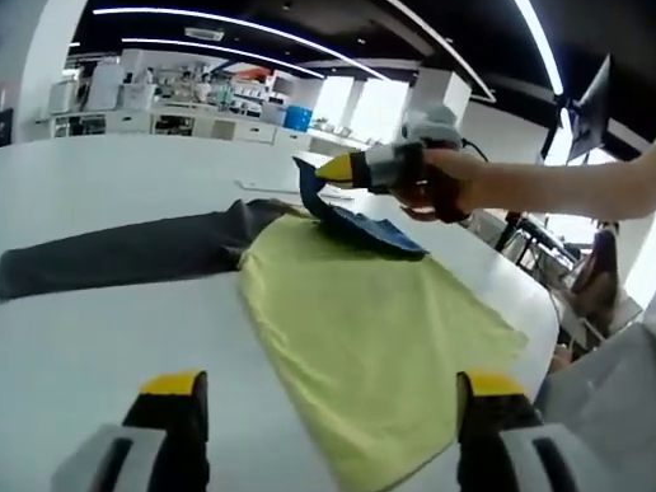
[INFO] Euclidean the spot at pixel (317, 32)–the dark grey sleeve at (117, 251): 5.46 m
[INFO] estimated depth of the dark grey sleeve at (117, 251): 0.24 m
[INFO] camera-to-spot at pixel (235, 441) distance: 0.12 m
